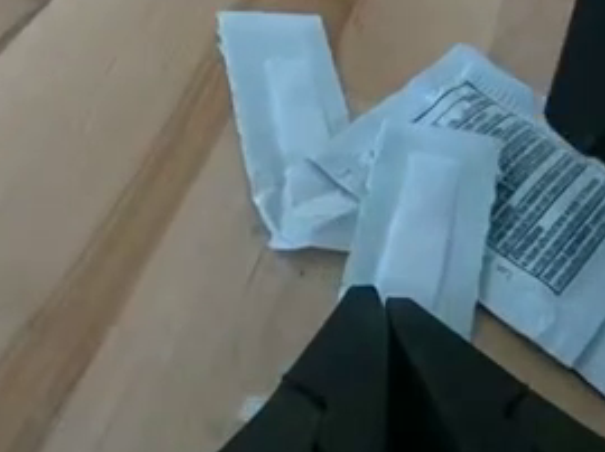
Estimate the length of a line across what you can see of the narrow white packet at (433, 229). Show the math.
True span ≈ 2.1 cm
Edge pixels: (360, 217), (484, 238)
Apparent span = sqrt((484 - 360)^2 + (238 - 217)^2) = 126 px
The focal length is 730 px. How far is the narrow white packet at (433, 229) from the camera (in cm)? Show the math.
Depth = focal length * true span / apparent span = 730 * 2.1 / 126 = 12.2 cm
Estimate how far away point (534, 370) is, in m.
0.11
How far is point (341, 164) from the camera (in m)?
0.13
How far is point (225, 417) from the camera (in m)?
0.10
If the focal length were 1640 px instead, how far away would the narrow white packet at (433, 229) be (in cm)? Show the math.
Depth = focal length * true span / apparent span = 1640 * 2.1 / 126 = 27.3 cm
